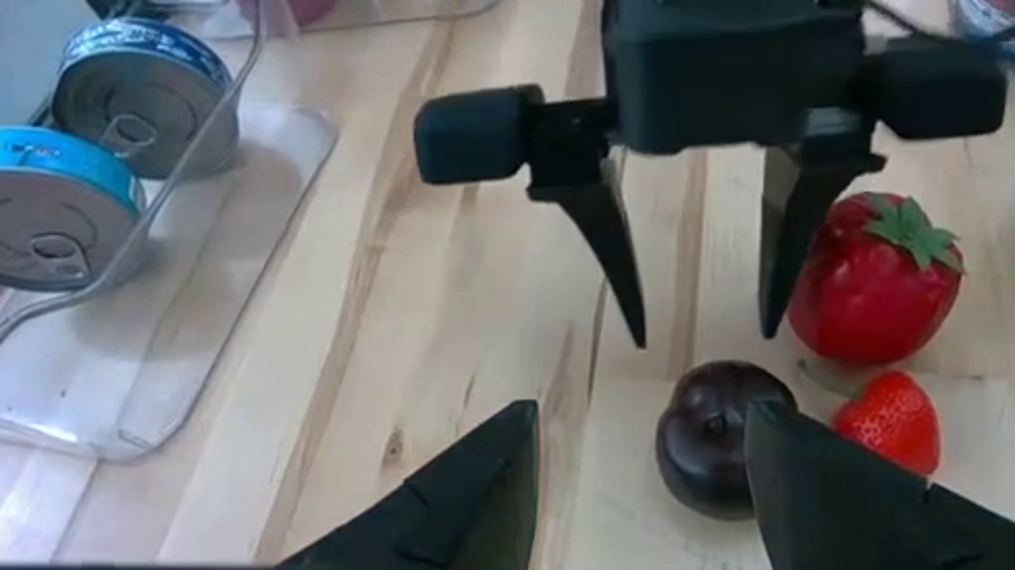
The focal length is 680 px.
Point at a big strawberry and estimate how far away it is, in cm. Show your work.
Position in the image: (882, 271)
Edges: (846, 362), (913, 200)
Span in pixels = sqrt((913 - 846)^2 + (362 - 200)^2) = 175 px
Real span: about 6.8 cm
Distance from the camera = focal length * real span / span in pixels = 680 * 6.8 / 175 = 26.4 cm
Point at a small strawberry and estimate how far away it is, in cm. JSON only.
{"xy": [887, 417], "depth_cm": 24.8}
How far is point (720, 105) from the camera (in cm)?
16.2
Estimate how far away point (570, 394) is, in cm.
30.1
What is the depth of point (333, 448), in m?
0.30
